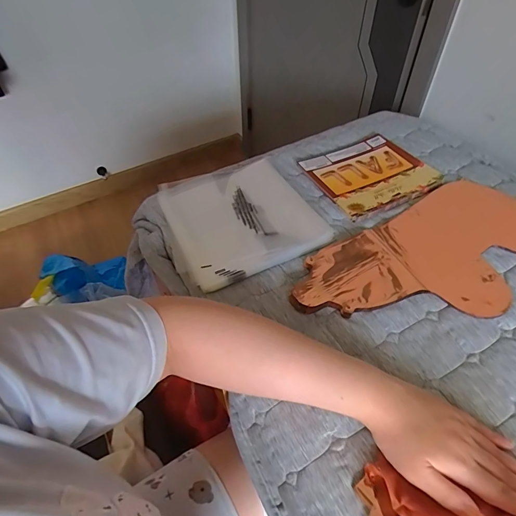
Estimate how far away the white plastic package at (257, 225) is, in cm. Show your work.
Edge pixels: (185, 265), (316, 212)
Physical size ~ 22.1 cm
Size in pixels = sqrt((316 - 185)**2 + (265 - 212)**2) = 141 px
Focal length ~ 360 px
Distance = focal length * physical size / size in pixels = 360 * 22.1 / 141 = 56.4 cm
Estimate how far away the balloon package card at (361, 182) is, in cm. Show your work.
Edge pixels: (298, 161), (442, 179)
Physical size ~ 25.6 cm
Size in pixels = sqrt((442 - 298)**2 + (179 - 161)**2) = 145 px
Distance = focal length * physical size / size in pixels = 360 * 25.6 / 145 = 63.6 cm
